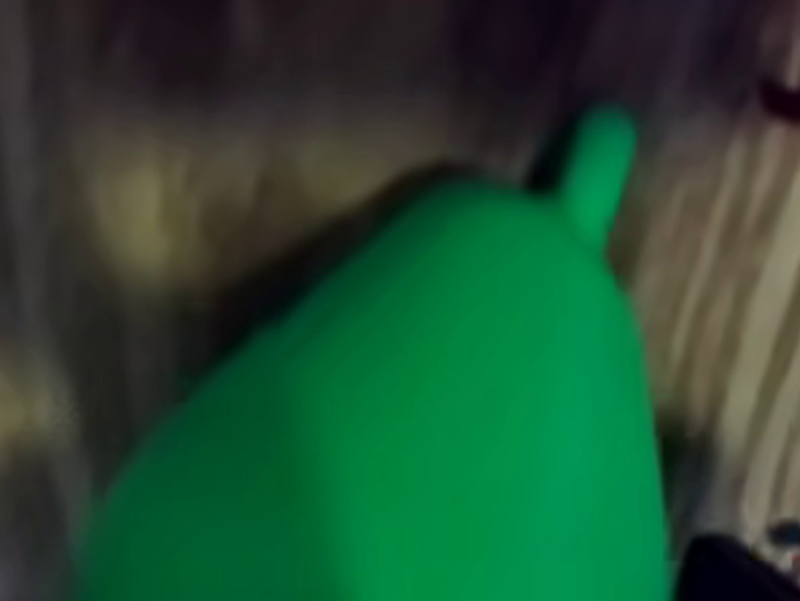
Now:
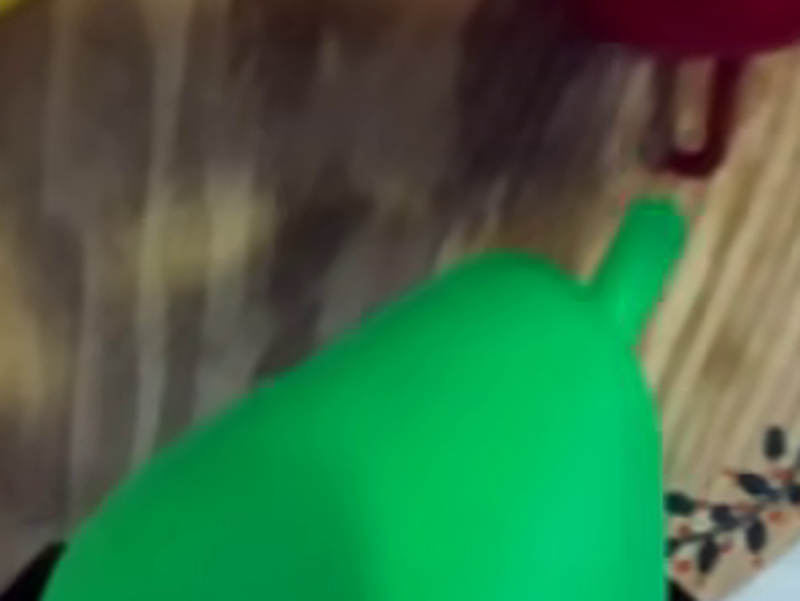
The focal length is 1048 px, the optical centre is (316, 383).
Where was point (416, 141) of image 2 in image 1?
[391, 110]
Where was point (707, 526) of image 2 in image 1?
out of view
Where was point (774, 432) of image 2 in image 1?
out of view
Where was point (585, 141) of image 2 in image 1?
[637, 75]
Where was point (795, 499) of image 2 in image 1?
out of view
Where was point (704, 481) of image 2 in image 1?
out of view
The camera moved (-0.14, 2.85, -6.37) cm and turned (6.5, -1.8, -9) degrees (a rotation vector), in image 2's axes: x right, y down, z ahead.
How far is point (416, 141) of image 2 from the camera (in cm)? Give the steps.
Same point in image 1: (391, 110)
Lens distortion: small
Corrected for the turn = (391, 110) rotated by (-6.5, 1.8, 9) degrees = (454, 250)
Parallax in y = 250 − 141 = 109 px
Pixels from centre = 250 − 383 = -133 px
Depth = (focal length × move down − pixels from centre × move ahead) / parallax = (1048 × 2.85 − (-133) × (-6.37)) / 109 = (2986.8 − 847.21) / 109 = 2139.59 / 109 = 19.6 cm
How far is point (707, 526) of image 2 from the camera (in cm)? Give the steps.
Same point in image 1: out of view, so can't triangulate
Estimated depth ≈ 21.7 cm
